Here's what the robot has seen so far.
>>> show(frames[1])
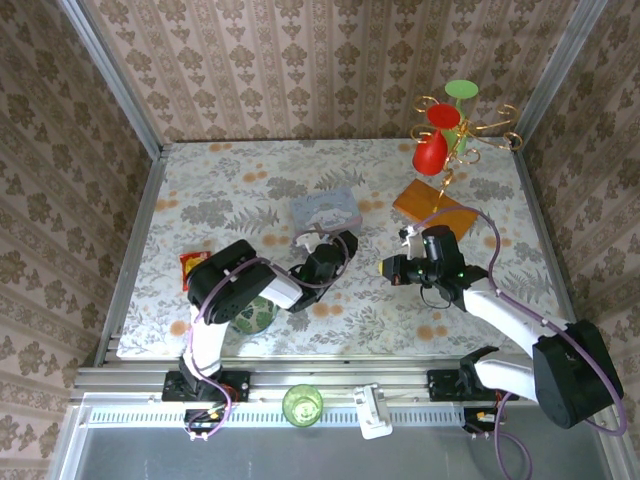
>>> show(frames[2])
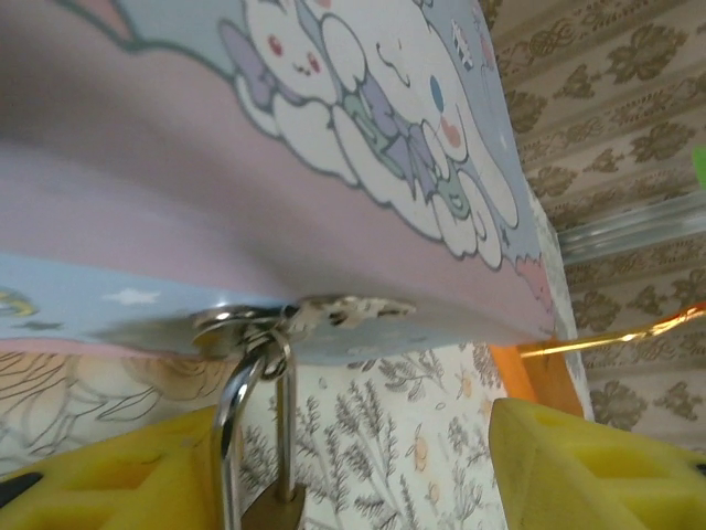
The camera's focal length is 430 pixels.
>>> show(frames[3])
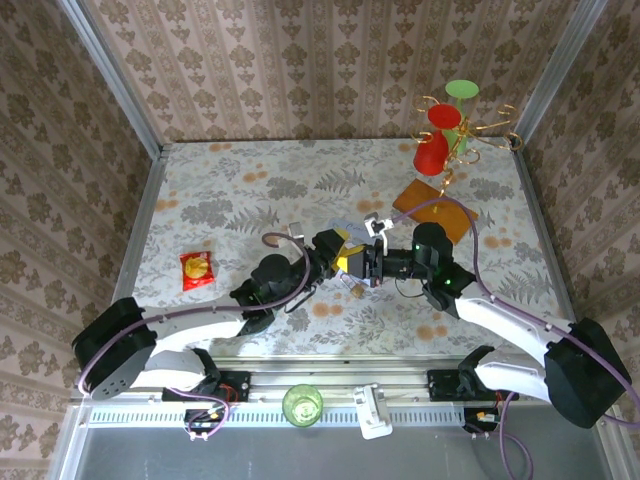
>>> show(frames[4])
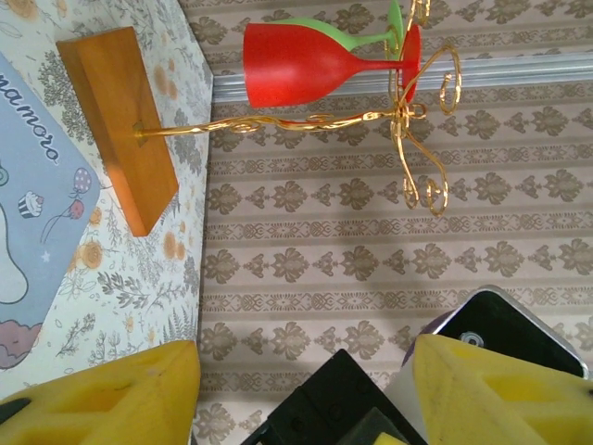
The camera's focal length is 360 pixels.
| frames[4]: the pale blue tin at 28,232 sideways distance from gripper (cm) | 14.6 to the left |
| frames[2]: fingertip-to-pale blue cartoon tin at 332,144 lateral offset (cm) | 0.4 to the left |
